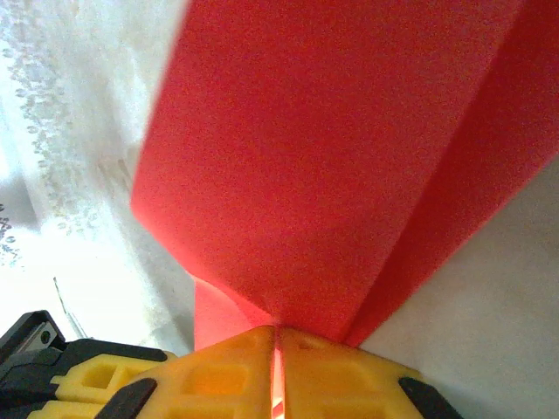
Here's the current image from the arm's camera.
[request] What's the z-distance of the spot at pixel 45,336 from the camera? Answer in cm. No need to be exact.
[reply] 16cm
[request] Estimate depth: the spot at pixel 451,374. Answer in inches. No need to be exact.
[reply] 2in
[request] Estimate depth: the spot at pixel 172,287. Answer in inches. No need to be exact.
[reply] 6in
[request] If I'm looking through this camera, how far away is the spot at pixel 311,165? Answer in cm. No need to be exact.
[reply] 6cm
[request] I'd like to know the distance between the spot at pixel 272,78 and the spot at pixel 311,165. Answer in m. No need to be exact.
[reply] 0.02m
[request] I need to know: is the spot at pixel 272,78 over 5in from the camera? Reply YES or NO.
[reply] NO
